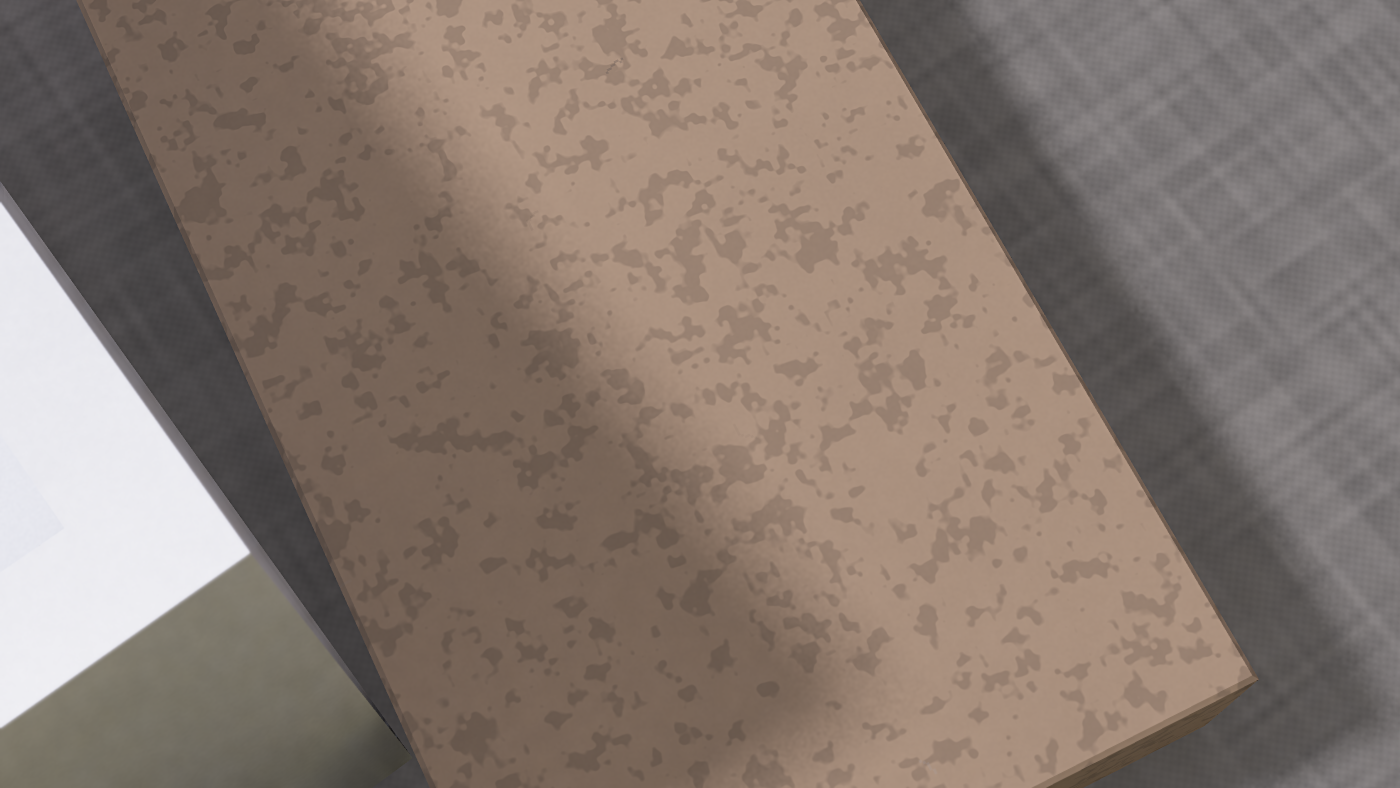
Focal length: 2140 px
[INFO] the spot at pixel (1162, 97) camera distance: 362 mm
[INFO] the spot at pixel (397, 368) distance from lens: 309 mm
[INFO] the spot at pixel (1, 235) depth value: 225 mm
